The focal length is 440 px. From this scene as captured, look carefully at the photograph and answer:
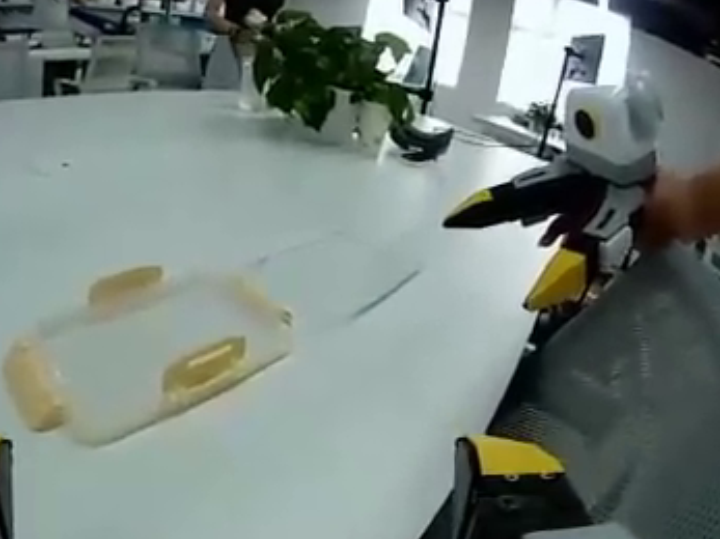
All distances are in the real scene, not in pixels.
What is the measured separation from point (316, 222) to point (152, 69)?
2420 millimetres

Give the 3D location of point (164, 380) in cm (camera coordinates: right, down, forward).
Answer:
(-11.5, 7.0, 24.3)

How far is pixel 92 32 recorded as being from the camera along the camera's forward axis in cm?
355.4

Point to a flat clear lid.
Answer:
(335,280)

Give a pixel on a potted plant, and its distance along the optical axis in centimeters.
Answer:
(326,69), 84.5 centimeters

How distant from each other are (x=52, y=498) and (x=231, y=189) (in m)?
0.456

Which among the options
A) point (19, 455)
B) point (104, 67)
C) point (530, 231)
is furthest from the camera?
point (104, 67)

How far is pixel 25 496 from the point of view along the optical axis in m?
0.146

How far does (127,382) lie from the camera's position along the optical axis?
0.773ft

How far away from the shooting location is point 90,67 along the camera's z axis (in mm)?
2357

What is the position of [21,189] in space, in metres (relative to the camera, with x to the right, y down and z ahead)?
(-0.402, -0.093, 0.410)

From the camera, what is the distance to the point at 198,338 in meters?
0.291

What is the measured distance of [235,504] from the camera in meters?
0.192

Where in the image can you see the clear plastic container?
(146, 357)

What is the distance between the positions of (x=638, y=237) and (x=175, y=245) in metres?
0.415

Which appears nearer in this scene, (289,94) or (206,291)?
(206,291)

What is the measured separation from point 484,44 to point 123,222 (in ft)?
18.603

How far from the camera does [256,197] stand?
1.779 feet

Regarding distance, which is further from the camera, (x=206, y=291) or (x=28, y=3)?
(x=28, y=3)

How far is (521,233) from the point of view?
27.52 inches
